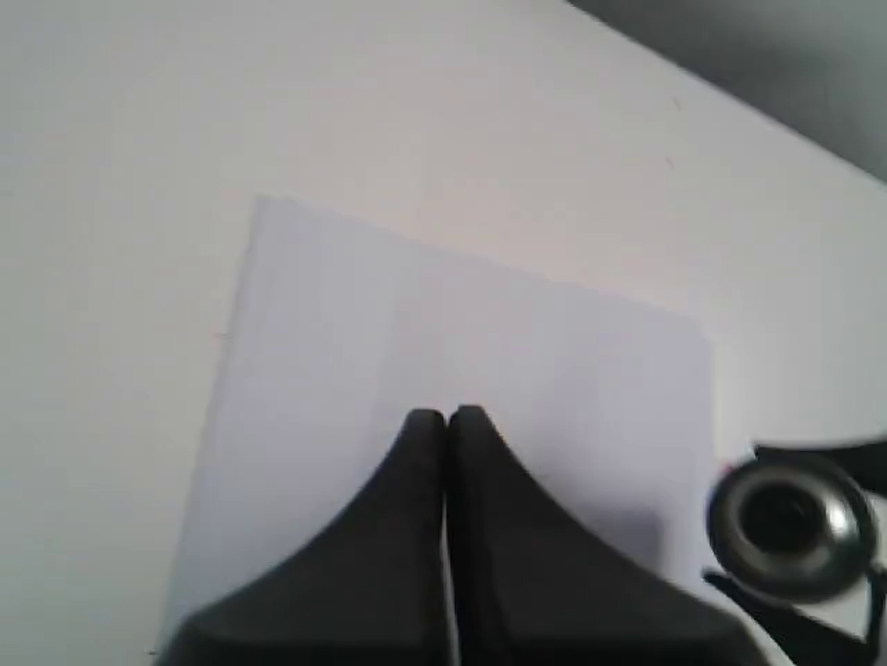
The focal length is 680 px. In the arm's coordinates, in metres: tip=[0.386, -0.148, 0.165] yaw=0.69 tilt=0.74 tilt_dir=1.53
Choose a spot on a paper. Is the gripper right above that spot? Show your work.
Paper: at (365, 325)
Spot straight below the gripper: (199, 447)
Offset right in the picture ≈ 0.076 m
Offset up in the picture ≈ 0.057 m
Picture right, in the arm's axes = (cos(yaw), sin(yaw)) = (cos(0.69), sin(0.69)) = (0.771, 0.637)
Picture up, in the arm's axes = (-sin(yaw), cos(yaw)) = (-0.637, 0.771)
Move = offset right × picture right + offset up × picture up = 0.076 × (0.771, 0.637) + 0.057 × (-0.637, 0.771) = (0.022, 0.092) m
New position = tip + move = (0.386, -0.148) + (0.022, 0.092) = (0.408, -0.056) m
Length of the move = √(0.022² + 0.092²) = 0.095 m
Lined up (within 0.02 m)? 0.095 ≥ 0.02, so no
